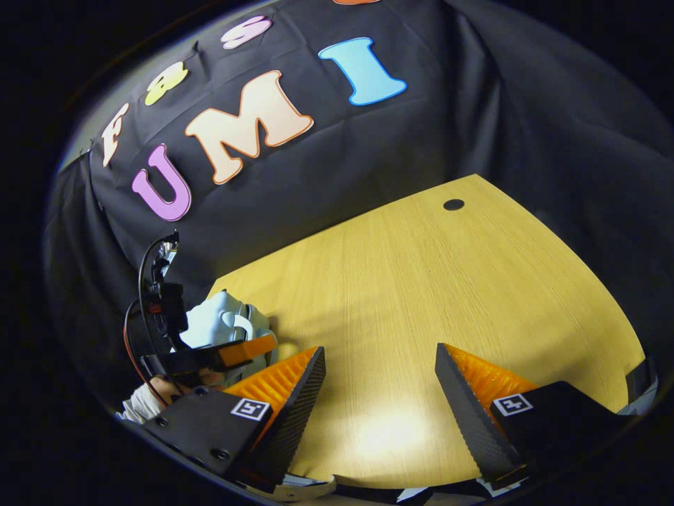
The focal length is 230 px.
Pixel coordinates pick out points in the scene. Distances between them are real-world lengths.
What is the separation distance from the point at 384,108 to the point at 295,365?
2.252 feet

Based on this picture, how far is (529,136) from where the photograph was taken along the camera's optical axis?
0.442 metres

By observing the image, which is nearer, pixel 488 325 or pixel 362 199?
pixel 488 325

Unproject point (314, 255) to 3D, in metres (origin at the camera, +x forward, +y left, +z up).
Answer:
(0.664, 0.068, -0.008)

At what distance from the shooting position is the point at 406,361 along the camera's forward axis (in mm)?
287

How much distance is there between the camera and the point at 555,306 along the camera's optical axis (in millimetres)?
200

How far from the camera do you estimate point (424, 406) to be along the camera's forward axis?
0.216m

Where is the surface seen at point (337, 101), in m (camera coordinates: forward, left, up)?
(0.510, 0.025, 0.490)

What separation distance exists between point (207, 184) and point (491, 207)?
867 mm

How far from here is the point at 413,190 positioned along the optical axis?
0.665 m

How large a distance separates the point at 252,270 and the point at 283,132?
55.2cm

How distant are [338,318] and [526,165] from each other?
845 millimetres

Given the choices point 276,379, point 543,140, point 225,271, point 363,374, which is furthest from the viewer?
point 225,271

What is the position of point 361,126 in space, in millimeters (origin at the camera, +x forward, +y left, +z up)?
(553, -51, 410)

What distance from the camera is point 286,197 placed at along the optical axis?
0.695m

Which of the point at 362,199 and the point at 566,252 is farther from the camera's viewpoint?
the point at 362,199

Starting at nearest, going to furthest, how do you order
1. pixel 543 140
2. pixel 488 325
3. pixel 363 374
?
pixel 488 325 → pixel 363 374 → pixel 543 140

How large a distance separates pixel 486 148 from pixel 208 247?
1.096 meters

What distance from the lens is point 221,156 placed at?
609 mm

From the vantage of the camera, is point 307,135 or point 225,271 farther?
point 225,271

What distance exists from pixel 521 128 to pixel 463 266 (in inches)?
25.05

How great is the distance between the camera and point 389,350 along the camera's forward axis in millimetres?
317

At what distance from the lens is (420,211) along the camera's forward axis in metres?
0.571
